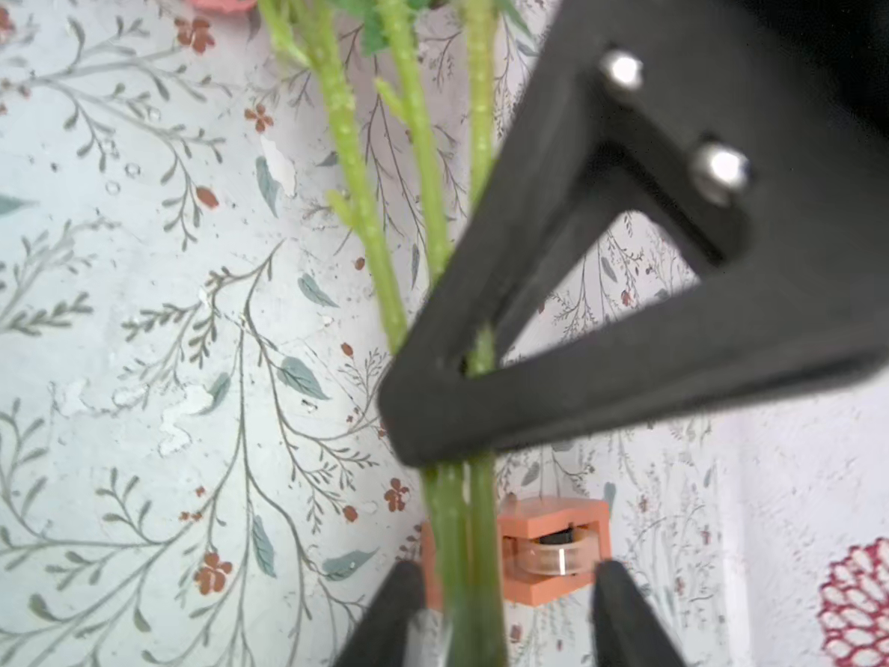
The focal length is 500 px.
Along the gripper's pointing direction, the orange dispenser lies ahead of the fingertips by 15 centimeters.
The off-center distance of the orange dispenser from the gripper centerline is 1 centimeter to the right.
